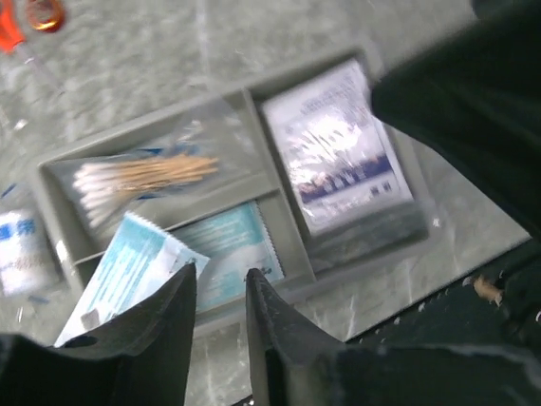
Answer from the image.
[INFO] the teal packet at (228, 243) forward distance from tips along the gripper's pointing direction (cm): 8
